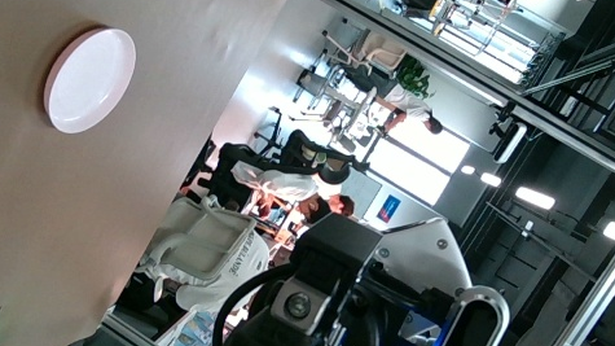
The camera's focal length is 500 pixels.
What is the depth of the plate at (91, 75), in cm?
78.4
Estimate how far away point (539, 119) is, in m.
1.31
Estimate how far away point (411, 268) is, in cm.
29.5
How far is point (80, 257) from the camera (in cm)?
116.0
